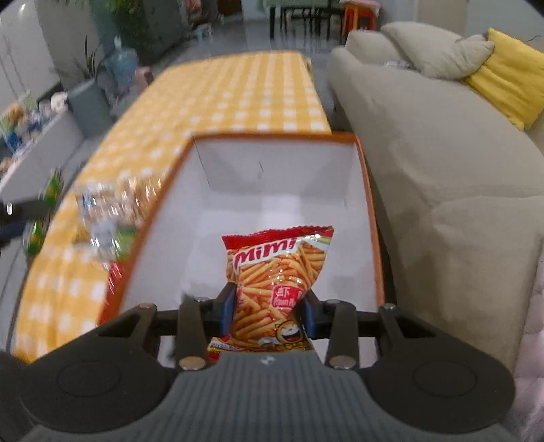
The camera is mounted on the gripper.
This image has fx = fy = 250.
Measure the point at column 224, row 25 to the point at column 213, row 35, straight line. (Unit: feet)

Close to 3.0 ft.

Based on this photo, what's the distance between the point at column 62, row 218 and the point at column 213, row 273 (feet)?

My estimate is 1.2 ft.

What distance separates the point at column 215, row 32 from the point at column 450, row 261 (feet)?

That's roughly 14.9 ft.

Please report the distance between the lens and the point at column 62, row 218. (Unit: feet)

1.3 ft from the camera.

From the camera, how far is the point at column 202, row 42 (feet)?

Somewhere near 9.5 ft.

